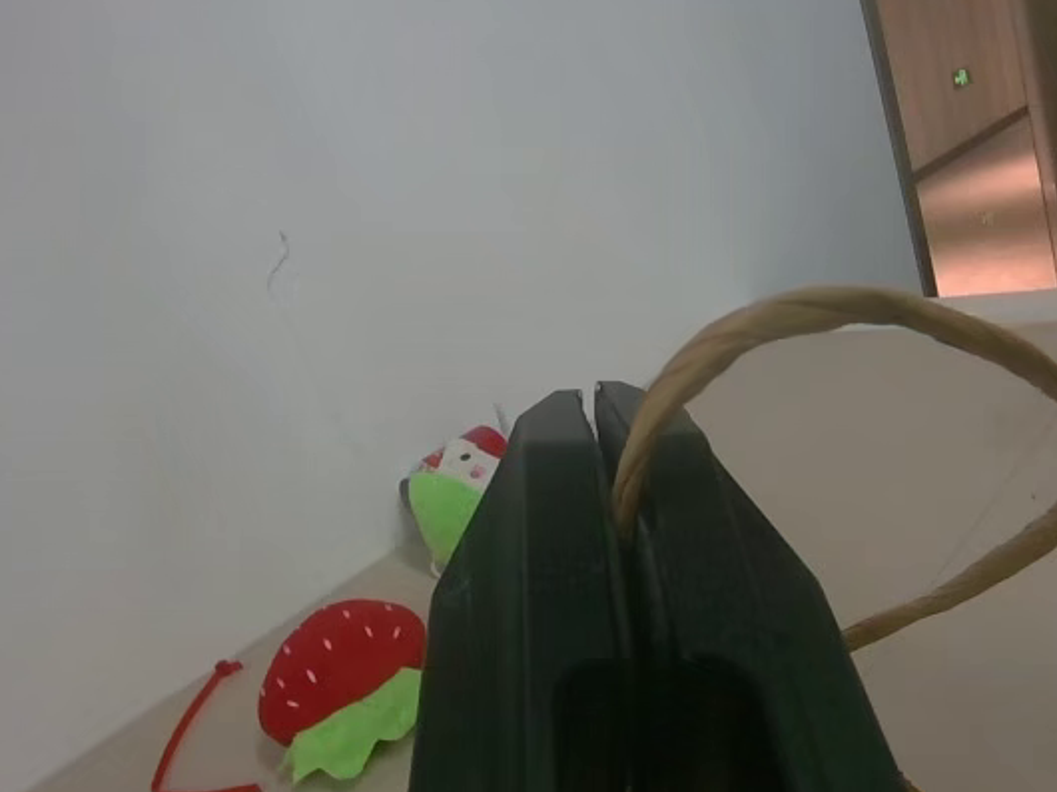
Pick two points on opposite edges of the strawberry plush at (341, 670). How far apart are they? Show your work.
Physical size ≈ 9.1 cm
Edge pixels: (341, 603), (341, 779)
Size in pixels = 779 - 603 = 176 px
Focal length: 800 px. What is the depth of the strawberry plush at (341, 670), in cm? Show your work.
Depth = focal length · physical size / size in pixels = 800 · 9.1 / 176 = 41.4 cm
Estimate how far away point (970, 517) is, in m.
0.407
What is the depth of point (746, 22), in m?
0.915
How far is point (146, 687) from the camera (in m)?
0.514
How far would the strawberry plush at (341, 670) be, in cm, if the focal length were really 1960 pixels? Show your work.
Depth = focal length · physical size / size in pixels = 1960 · 9.1 / 176 = 101.3 cm
